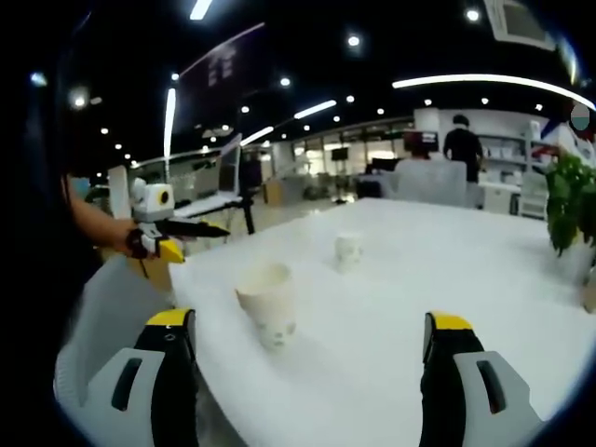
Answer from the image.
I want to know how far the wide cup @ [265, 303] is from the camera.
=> 7.6 inches
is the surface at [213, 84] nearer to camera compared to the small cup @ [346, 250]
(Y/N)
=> N
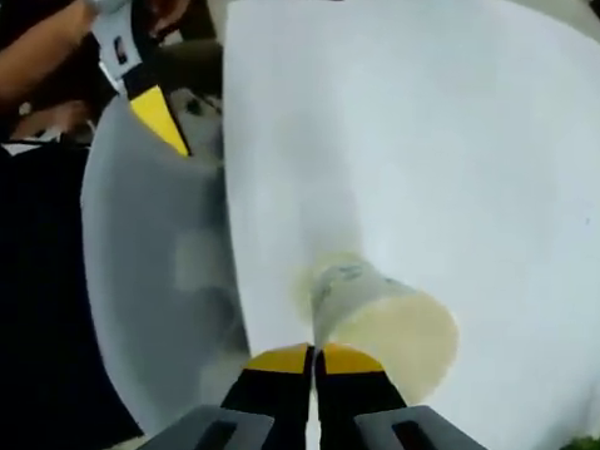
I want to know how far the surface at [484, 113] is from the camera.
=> 11.6 inches
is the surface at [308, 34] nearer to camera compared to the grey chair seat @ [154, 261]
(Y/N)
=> N
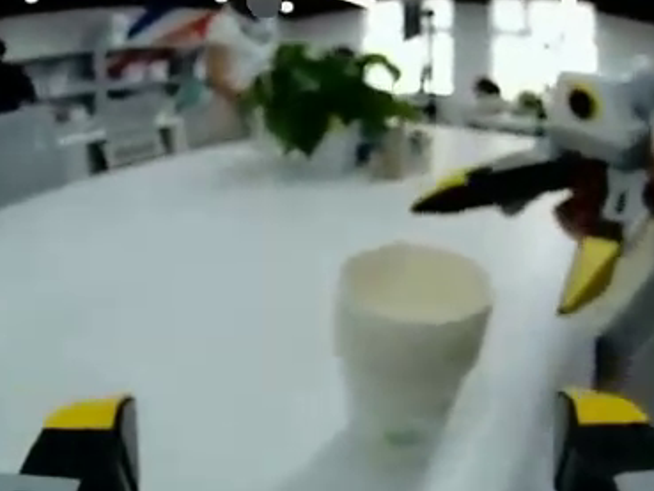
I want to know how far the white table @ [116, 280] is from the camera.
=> 15.7 inches
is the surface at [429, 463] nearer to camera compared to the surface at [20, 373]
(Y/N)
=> Y
